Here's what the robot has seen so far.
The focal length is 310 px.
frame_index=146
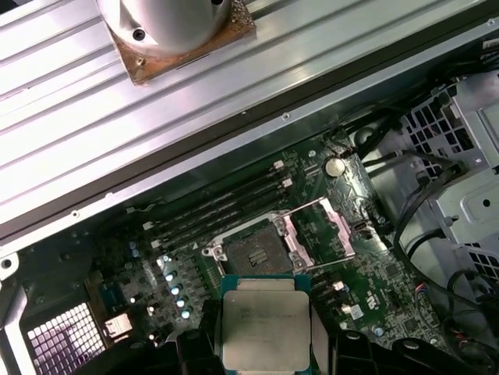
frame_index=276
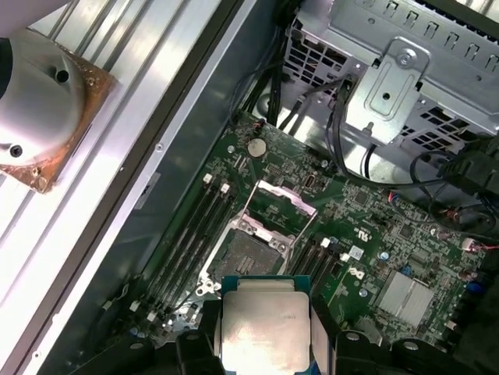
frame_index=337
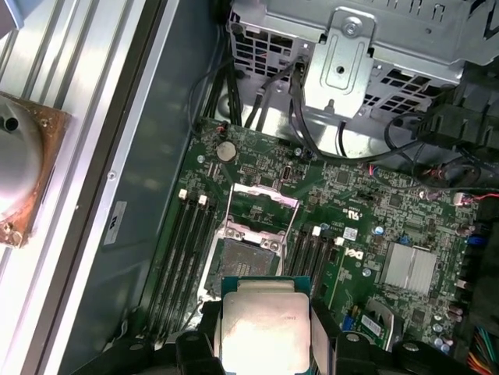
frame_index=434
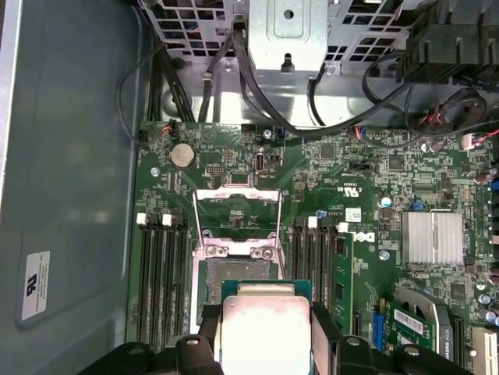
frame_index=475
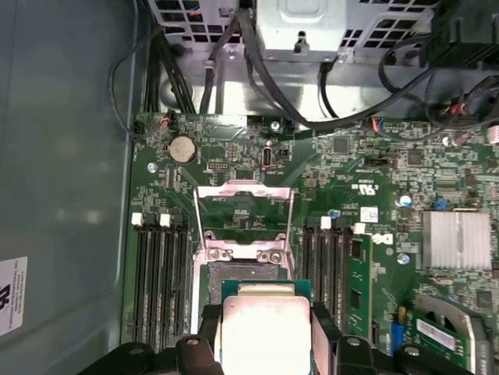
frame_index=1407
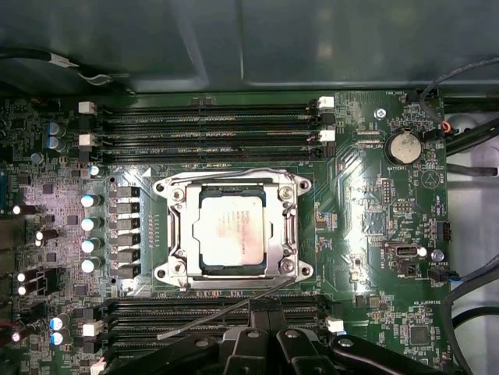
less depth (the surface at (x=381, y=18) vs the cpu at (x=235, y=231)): surface at (x=381, y=18)
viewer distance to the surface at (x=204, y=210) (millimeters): 195
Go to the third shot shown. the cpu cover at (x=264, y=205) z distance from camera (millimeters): 317
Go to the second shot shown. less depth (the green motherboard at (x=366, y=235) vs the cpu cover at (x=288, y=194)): cpu cover
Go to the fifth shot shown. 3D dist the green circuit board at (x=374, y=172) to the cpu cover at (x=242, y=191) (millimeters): 103
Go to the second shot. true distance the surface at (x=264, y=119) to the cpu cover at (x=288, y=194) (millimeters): 91
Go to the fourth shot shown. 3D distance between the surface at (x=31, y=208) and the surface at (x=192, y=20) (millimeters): 170
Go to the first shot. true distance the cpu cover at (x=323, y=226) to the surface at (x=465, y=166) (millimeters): 139
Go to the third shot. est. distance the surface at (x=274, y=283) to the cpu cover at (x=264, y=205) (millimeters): 161
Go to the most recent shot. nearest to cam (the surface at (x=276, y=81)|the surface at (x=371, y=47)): surface at (x=371, y=47)
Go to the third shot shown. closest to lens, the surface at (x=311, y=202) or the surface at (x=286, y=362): surface at (x=286, y=362)
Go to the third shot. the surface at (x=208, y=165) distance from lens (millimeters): 321
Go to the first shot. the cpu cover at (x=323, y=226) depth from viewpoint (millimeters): 326
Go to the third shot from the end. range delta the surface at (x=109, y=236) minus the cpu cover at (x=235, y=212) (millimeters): -37
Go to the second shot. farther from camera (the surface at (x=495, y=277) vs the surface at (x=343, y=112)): surface at (x=495, y=277)
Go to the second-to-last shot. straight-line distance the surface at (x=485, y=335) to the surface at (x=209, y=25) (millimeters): 263
